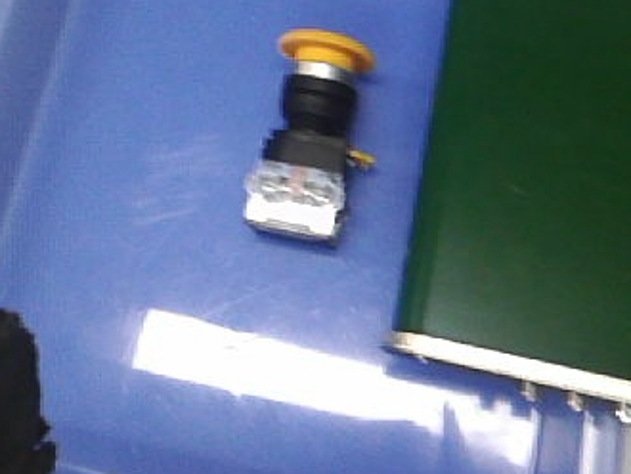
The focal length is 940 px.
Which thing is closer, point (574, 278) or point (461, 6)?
point (574, 278)

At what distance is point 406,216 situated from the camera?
36.1cm

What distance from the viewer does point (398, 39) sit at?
38.0cm

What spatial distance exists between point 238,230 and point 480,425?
116mm

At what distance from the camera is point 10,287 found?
368 mm

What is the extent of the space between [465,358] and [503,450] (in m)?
0.070

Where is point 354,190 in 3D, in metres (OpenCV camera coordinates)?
(0.015, -0.018, 0.365)

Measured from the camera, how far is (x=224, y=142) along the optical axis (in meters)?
0.376

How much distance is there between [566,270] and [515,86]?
64 millimetres

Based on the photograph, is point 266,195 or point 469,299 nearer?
point 469,299

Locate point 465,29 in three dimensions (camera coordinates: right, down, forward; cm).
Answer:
(5.1, -7.1, 31.4)

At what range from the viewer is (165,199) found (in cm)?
37.2

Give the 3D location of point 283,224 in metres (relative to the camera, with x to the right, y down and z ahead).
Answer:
(-0.011, -0.005, 0.339)

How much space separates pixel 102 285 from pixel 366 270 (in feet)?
0.331

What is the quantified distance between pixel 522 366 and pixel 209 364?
125mm

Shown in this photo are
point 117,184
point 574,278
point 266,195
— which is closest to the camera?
point 574,278

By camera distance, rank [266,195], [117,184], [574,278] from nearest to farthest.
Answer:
[574,278]
[266,195]
[117,184]

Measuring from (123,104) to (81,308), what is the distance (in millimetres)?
84

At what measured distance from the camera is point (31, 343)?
0.104 metres

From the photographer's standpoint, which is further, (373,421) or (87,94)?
(87,94)

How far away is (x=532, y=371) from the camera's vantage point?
28.0cm

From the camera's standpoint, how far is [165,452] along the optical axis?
34.9cm

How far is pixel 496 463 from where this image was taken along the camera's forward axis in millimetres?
336
